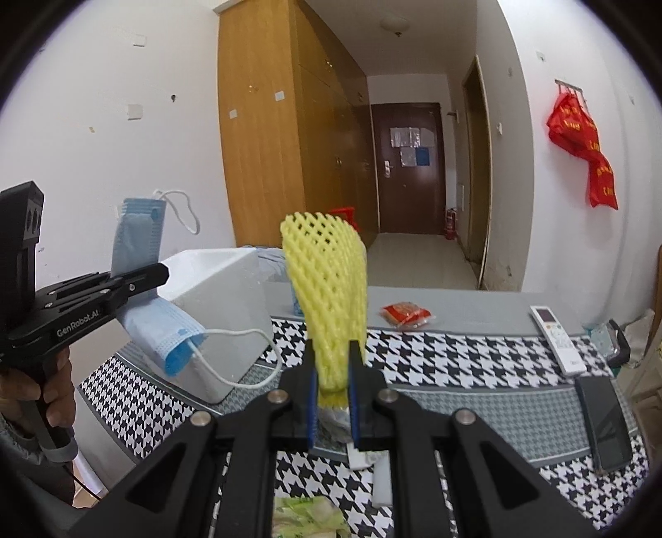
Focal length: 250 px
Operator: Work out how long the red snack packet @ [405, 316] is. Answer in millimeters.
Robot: Looks like 81 mm.
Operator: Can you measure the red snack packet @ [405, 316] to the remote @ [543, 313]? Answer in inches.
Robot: I get 11.1 in.
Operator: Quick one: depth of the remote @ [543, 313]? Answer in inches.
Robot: The camera is 13.8 in from the remote @ [543, 313].
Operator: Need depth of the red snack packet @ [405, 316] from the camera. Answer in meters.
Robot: The camera is 0.405 m from the red snack packet @ [405, 316].
